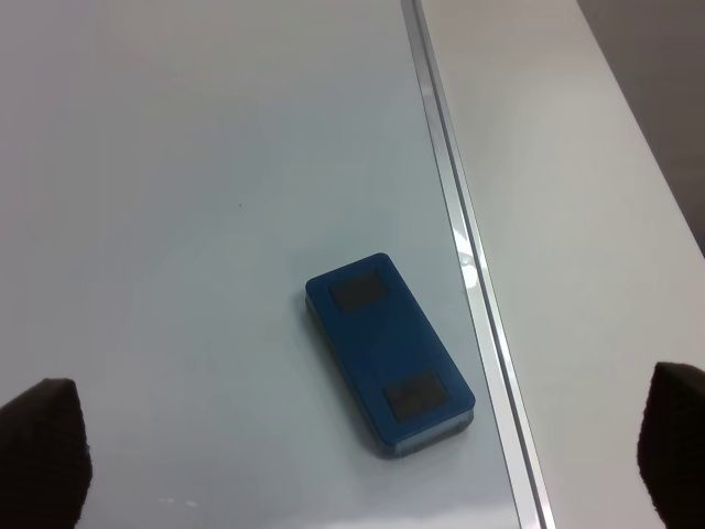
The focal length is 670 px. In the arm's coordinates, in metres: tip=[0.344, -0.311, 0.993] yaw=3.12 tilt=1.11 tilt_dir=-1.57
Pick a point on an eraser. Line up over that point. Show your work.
Eraser: at (388, 353)
Going straight down, the gripper lands: below the picture
Error right in the picture ≈ 0.017 m
Error up in the picture ≈ 0.144 m
Picture right, in the arm's axes = (cos(yaw), sin(yaw)) = (cos(3.12), sin(3.12)) = (-1.000, 0.022)
Picture up, in the arm's axes = (-sin(yaw), cos(yaw)) = (-0.022, -1.000)
Move = error right × picture right + error up × picture up = 0.017 × (-1.000, 0.022) + 0.144 × (-0.022, -1.000) = (-0.020, -0.144) m
Goal = tip + move = (0.344, -0.311) + (-0.020, -0.144) = (0.324, -0.455) m
Distance to move = √((-0.020)² + (-0.144)²) = 0.145 m
Already lined up (within 0.02 m)? 0.145 ≥ 0.02, so no
